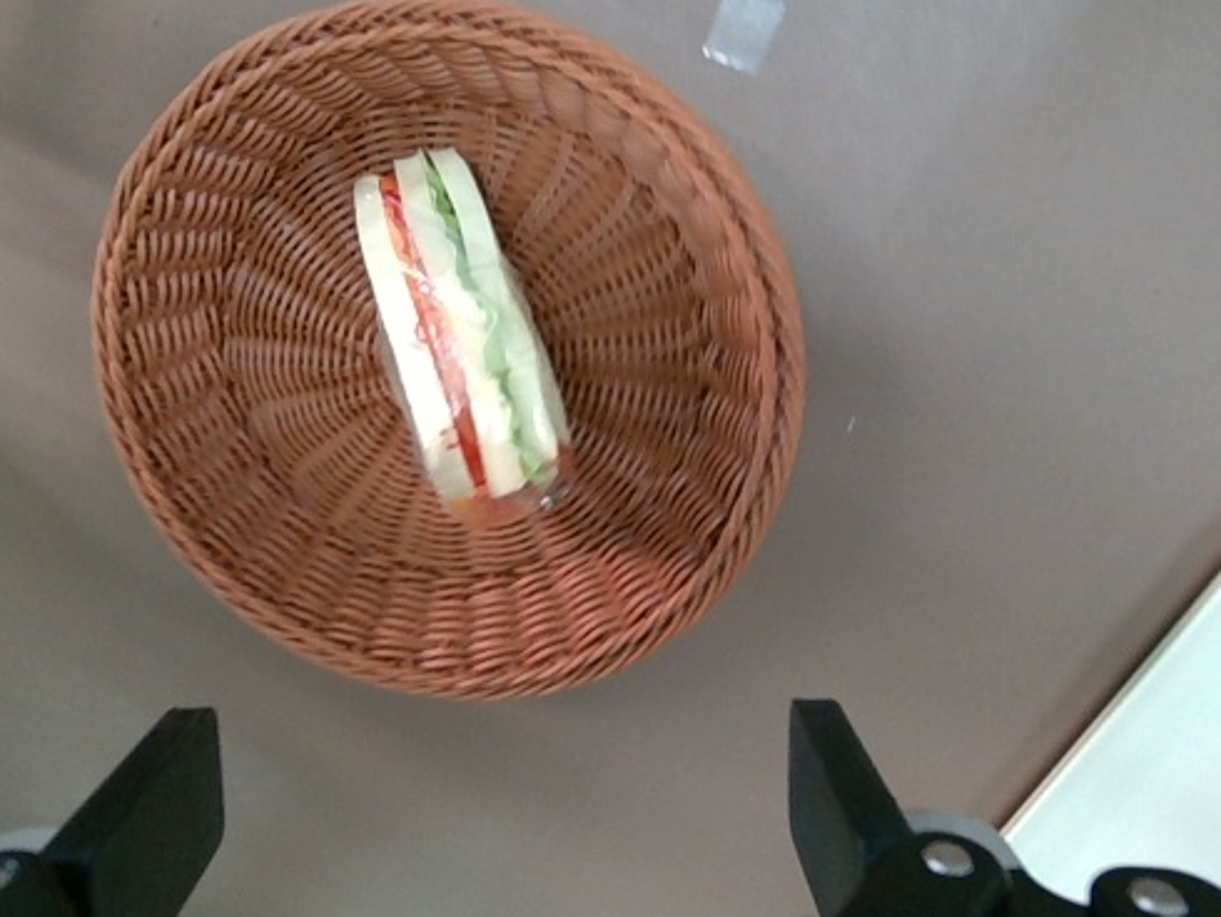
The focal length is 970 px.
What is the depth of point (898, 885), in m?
0.10
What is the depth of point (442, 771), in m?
0.51
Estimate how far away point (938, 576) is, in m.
0.45
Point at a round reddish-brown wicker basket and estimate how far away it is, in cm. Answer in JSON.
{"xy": [267, 447], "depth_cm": 45.7}
